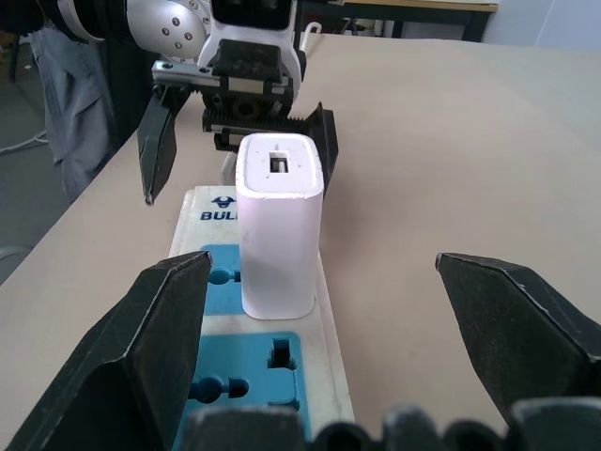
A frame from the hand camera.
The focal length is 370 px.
Side to side, the width of the charger is about 0.024 m.
The actual length of the charger is close to 0.062 m.
